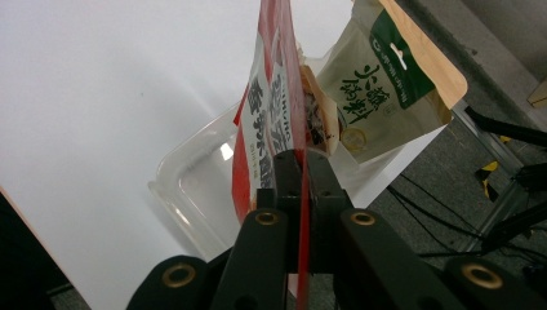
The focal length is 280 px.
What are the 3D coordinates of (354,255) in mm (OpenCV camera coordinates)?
(18, 22, 62)

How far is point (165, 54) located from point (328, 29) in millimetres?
226

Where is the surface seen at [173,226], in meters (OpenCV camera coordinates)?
(-0.106, 0.077, 0.299)

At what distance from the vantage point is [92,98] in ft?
1.03

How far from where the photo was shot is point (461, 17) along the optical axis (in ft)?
4.25

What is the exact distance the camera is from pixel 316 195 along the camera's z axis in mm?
78

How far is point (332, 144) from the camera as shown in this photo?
0.21 m

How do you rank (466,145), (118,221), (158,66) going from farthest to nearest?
(466,145)
(158,66)
(118,221)

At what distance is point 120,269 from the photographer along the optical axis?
28.0 cm

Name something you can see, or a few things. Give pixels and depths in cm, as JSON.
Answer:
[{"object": "beige packet", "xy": [370, 97], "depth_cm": 27.5}]

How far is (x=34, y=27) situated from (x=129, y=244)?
27.5cm

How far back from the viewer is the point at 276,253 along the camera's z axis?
60 millimetres

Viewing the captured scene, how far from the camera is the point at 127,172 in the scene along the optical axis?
0.995ft

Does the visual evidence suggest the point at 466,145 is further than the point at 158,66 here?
Yes

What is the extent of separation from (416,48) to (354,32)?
245mm

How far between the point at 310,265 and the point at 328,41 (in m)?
0.38

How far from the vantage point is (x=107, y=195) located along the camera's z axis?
0.29 metres

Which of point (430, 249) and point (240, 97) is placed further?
point (430, 249)
